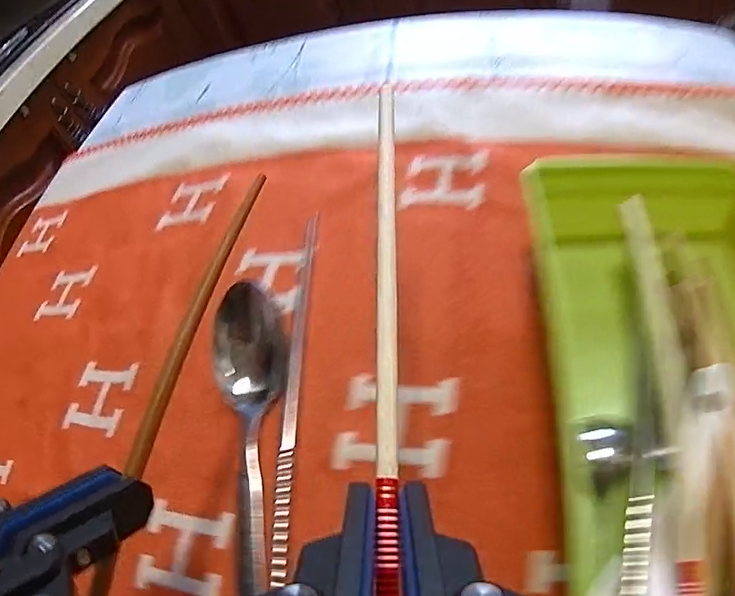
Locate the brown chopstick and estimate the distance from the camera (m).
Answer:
(200, 308), 0.276 m

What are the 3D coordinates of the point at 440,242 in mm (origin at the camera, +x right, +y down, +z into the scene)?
(38, -29, 265)

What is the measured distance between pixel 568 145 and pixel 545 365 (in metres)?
0.153

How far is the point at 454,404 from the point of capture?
212 mm

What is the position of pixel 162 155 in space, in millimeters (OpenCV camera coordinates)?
(-172, -124, 396)

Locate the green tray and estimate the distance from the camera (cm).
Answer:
[558,308], 17.4 cm

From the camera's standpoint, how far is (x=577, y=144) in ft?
0.939

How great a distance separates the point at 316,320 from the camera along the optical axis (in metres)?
0.255

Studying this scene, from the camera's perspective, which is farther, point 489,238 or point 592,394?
point 489,238

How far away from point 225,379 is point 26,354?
0.625 feet

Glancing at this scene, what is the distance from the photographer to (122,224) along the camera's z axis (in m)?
0.354

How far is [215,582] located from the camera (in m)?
0.189

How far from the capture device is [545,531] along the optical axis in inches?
6.75

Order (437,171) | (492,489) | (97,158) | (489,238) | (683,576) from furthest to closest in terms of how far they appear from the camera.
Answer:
1. (97,158)
2. (437,171)
3. (489,238)
4. (492,489)
5. (683,576)

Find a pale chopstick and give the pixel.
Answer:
(385, 291)

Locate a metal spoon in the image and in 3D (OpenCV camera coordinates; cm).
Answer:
(250, 358), at (-5.5, 2.7, 23.3)

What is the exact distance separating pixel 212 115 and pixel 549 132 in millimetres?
274

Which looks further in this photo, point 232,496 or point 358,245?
point 358,245

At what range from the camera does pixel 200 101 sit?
445 mm

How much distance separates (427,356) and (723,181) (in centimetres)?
17.2

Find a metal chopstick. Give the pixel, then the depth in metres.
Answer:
(296, 374), 0.237 metres

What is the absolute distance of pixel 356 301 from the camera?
0.838ft
